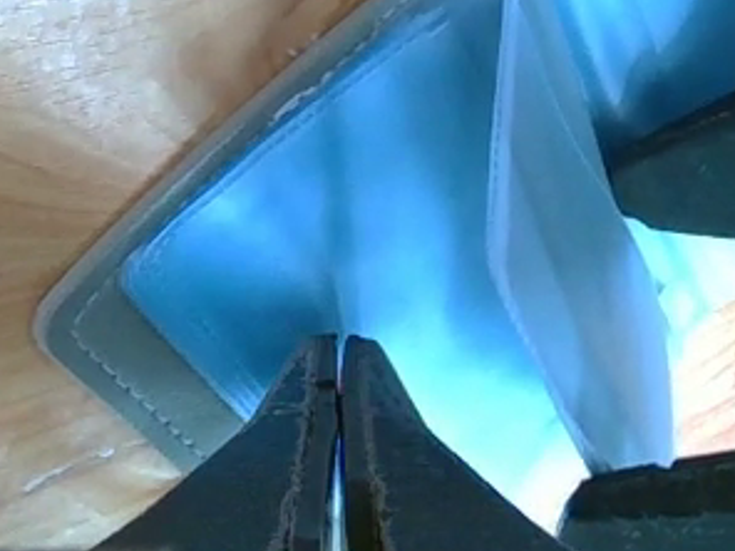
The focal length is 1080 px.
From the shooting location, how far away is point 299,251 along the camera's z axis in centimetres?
14.5

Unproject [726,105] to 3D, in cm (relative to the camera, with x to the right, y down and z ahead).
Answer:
(5.3, -2.5, 15.9)

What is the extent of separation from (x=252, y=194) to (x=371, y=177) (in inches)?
0.66

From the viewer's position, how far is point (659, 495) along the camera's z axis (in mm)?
126

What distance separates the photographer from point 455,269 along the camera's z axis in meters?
0.155

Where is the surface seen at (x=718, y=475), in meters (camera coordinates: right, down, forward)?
(0.039, 0.022, 0.122)

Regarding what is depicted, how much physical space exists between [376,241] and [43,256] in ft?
0.147

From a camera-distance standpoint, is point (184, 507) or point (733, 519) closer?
point (184, 507)

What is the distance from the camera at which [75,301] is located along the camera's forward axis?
0.437 feet

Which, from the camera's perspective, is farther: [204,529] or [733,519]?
[733,519]

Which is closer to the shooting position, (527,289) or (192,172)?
(192,172)

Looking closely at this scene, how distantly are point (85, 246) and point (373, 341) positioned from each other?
0.127 ft

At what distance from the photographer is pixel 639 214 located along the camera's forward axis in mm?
174

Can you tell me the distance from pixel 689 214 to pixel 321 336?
0.219 feet

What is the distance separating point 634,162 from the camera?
166 mm

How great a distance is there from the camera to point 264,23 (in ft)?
0.434

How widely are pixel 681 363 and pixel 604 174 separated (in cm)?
6.7

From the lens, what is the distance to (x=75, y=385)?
138 millimetres

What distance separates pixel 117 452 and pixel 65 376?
0.016 metres

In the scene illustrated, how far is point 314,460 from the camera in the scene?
0.100 meters

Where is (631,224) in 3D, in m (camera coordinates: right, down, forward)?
(0.046, -0.009, 0.190)

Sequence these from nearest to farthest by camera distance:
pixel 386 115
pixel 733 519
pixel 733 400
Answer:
pixel 733 519 → pixel 386 115 → pixel 733 400

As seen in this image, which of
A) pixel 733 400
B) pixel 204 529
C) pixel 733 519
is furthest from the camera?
pixel 733 400
